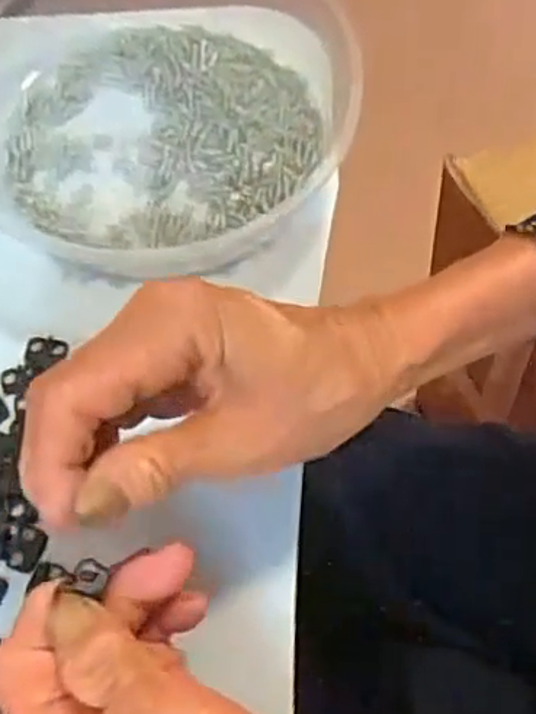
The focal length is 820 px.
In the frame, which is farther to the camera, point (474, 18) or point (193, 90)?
point (474, 18)

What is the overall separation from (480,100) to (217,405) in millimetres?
2074

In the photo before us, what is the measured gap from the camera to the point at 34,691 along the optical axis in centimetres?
24.4

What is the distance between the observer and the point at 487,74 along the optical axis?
6.863 ft

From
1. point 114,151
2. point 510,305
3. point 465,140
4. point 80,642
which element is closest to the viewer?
point 80,642

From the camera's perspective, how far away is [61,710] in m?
0.241

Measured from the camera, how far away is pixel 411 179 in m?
2.033

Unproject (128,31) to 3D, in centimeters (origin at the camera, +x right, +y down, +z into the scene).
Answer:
(-7.1, -16.7, 44.8)

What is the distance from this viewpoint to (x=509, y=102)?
7.375 feet

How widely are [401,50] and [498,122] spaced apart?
465 mm

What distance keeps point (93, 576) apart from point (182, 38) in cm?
28.7

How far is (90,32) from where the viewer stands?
458 millimetres

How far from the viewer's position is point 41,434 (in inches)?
10.07

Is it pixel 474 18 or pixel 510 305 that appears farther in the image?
pixel 474 18

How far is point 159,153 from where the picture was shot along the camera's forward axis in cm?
41.4

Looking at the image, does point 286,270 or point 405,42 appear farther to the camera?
point 405,42

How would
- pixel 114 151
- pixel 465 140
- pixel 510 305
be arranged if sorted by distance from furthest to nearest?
pixel 465 140 → pixel 114 151 → pixel 510 305

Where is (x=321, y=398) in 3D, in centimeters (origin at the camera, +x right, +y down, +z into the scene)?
(1.7, 1.3, 26.3)

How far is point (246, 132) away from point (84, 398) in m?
0.201

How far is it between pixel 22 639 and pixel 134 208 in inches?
8.44

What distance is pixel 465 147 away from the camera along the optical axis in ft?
7.006

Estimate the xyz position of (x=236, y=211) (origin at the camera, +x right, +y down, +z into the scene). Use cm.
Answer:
(-1.4, -6.6, 38.8)

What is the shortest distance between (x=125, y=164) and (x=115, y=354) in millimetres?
186
